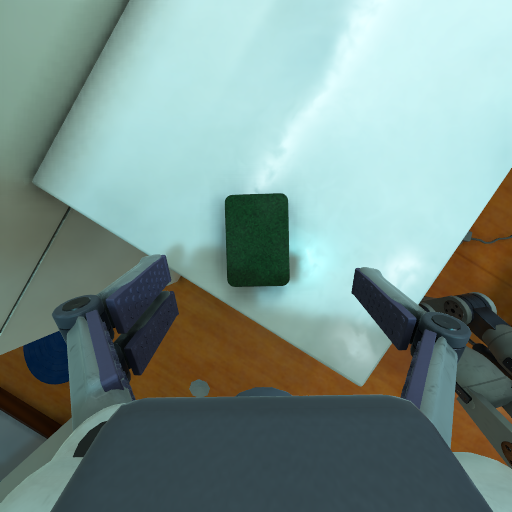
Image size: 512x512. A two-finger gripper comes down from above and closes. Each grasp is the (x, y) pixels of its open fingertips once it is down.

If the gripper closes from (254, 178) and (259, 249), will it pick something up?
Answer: No

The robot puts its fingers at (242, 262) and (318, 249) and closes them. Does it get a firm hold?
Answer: No

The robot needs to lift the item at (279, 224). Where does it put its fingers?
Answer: [[220, 241], [296, 240]]

